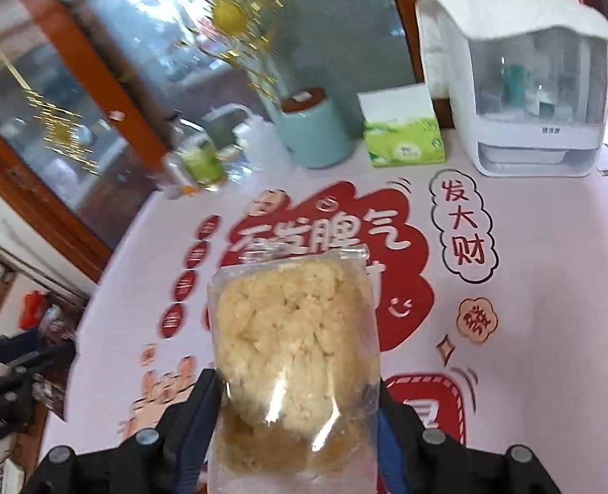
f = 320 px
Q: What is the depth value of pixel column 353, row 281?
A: 11.5 centimetres
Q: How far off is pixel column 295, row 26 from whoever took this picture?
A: 47.4 centimetres
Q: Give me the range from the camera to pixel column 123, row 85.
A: 57.2 centimetres
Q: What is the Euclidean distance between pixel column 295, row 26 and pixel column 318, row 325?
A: 57.2 centimetres
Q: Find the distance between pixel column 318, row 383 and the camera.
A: 9.9 centimetres
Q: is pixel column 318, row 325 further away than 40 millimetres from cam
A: Yes
